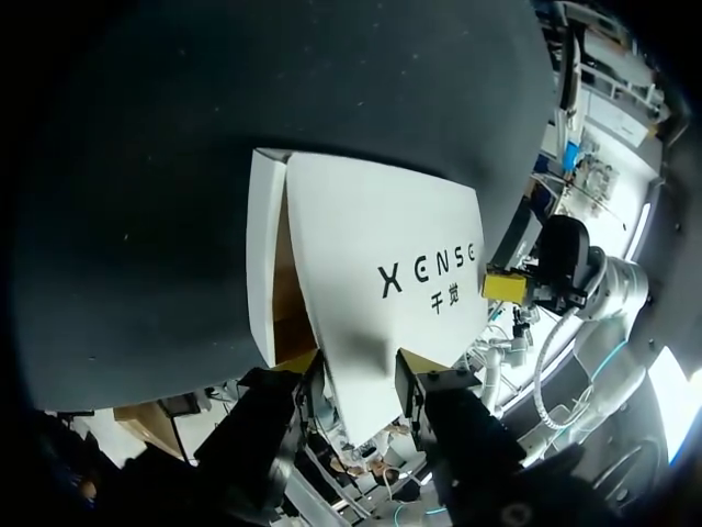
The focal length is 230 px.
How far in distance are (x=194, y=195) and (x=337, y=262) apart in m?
0.085

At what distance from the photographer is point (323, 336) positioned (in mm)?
94

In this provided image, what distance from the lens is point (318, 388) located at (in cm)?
9.9

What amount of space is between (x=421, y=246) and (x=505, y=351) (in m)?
1.413

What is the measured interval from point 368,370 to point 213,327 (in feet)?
0.396

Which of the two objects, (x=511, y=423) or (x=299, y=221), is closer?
(x=299, y=221)

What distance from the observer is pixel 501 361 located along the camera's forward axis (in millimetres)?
1141

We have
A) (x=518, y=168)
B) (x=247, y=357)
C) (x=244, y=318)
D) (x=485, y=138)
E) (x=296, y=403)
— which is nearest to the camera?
(x=296, y=403)

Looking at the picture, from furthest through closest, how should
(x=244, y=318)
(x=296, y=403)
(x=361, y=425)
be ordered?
(x=244, y=318) → (x=361, y=425) → (x=296, y=403)

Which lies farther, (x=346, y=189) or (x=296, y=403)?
(x=346, y=189)

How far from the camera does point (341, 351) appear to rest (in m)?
0.100

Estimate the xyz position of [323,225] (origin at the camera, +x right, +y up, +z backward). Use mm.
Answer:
(-16, 19, -93)

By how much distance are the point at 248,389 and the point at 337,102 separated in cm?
15.3

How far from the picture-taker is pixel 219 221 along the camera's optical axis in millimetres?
111

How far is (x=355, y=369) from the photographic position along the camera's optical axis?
0.344 ft

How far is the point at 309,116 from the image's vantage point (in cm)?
10.8

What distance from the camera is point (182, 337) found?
5.06 inches

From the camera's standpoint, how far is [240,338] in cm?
16.9

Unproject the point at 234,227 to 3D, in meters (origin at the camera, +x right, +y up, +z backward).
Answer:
(-0.075, 0.026, -0.119)

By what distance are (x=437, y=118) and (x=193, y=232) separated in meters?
0.208

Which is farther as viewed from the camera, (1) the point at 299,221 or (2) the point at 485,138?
(2) the point at 485,138

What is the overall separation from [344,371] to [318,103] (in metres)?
0.144

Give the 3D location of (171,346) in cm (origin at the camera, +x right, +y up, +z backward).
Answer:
(-14.4, -5.7, -12.4)
